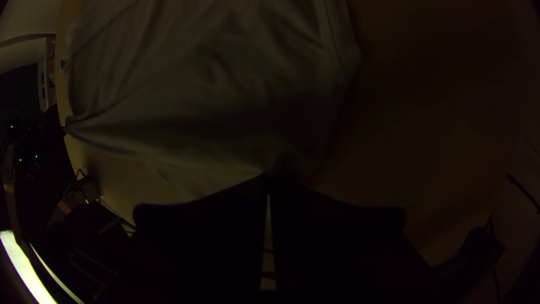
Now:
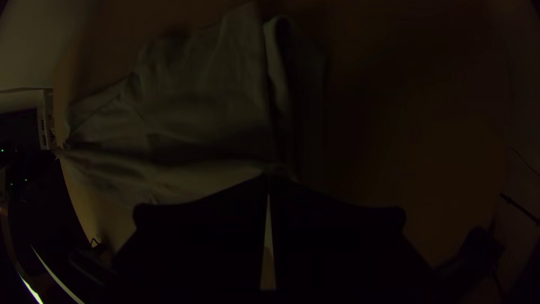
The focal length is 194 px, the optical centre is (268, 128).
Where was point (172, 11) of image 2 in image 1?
out of view
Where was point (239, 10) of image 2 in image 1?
out of view
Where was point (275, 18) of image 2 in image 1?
out of view
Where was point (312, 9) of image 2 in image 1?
out of view
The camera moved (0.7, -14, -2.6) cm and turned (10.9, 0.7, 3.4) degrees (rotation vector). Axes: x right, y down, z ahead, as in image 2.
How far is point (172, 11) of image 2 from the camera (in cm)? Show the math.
Same point in image 1: out of view, so can't triangulate
Estimated depth ≈ 19.0 cm
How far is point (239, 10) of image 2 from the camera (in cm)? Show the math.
Same point in image 1: out of view, so can't triangulate
Estimated depth ≈ 16.0 cm
